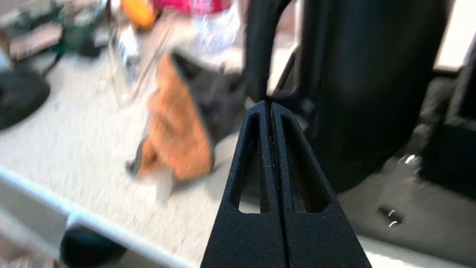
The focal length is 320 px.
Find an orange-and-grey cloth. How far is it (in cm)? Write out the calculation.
Location: (195, 104)
Edge pixels: (148, 111), (226, 135)
Apparent size = √((226 − 148)² + (135 − 111)²) = 82 px
Physical size ≈ 9.1 cm
Distance = focal length × physical size ÷ apparent size = 320 × 9.1 ÷ 82 = 35.5 cm
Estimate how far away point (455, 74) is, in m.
0.377
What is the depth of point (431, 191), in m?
0.291
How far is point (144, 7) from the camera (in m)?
0.573
